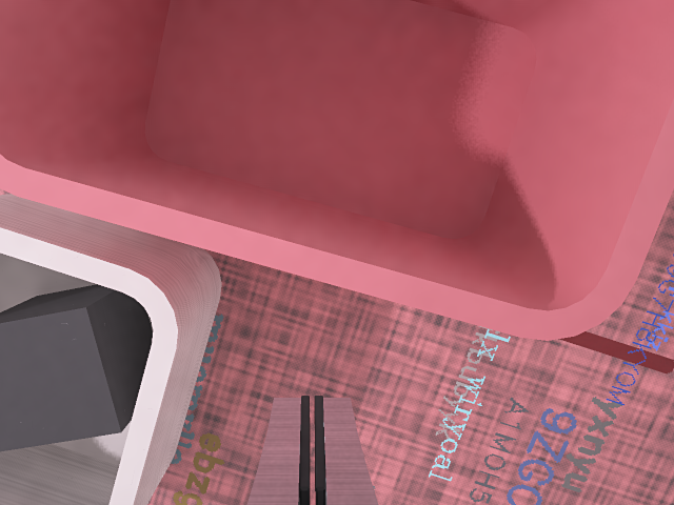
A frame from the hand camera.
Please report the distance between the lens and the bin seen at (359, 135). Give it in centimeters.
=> 17.7
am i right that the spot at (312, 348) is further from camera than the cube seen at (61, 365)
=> Yep
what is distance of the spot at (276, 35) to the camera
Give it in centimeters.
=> 17.2
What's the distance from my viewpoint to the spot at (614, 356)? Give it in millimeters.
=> 193
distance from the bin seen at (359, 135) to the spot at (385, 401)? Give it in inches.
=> 3.8
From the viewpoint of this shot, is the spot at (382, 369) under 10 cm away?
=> Nope
